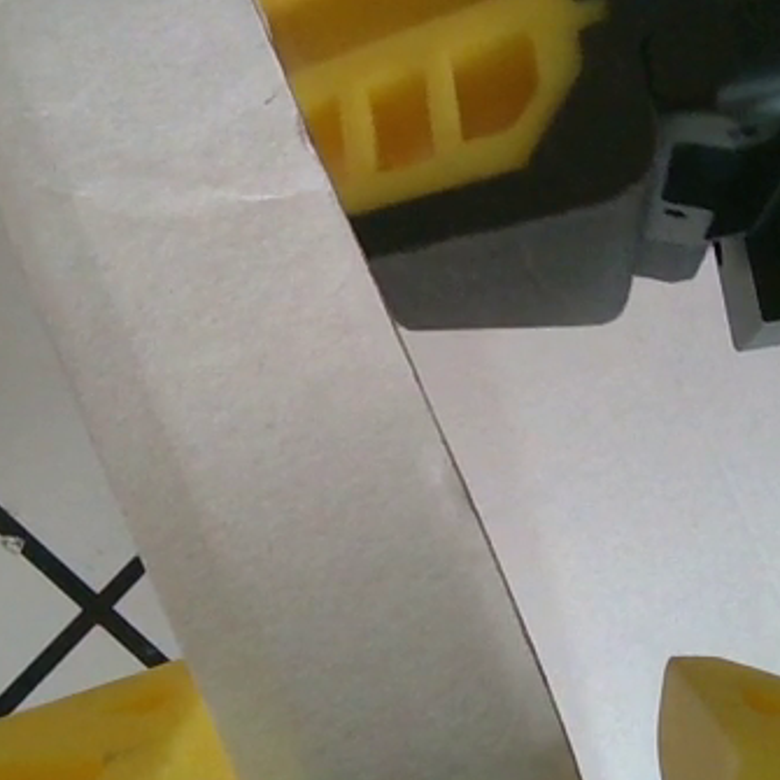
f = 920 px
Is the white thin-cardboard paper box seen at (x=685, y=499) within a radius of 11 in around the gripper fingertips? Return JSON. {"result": true}
